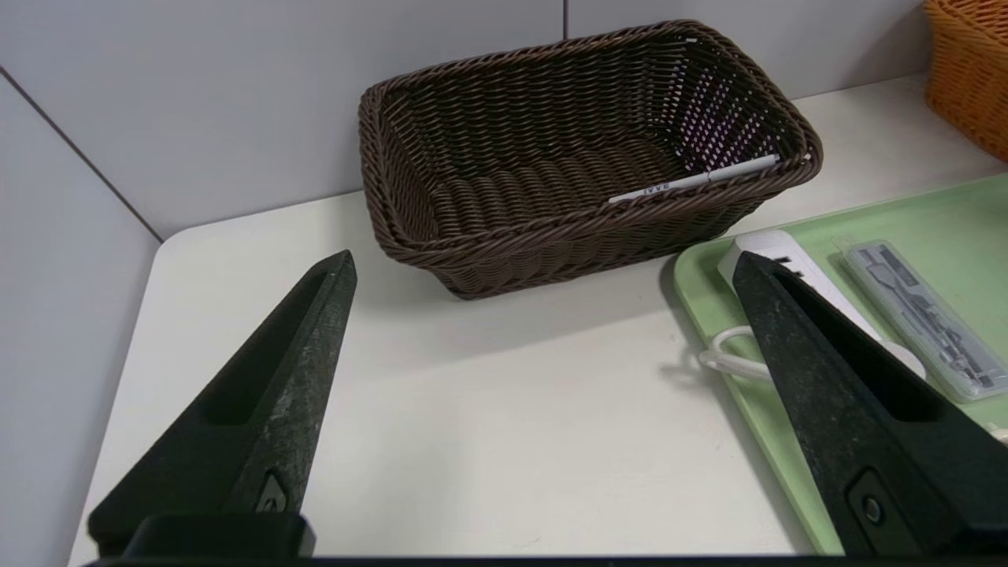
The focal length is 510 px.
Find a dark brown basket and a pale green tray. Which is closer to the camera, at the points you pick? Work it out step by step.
Dark brown basket: pixel (520, 135), depth ≈ 45.6 cm
Pale green tray: pixel (943, 225), depth ≈ 39.3 cm
Depths: 39.3 < 45.6
Closer: pale green tray
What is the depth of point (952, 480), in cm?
6.4
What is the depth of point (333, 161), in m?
0.46
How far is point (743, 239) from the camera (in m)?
0.36
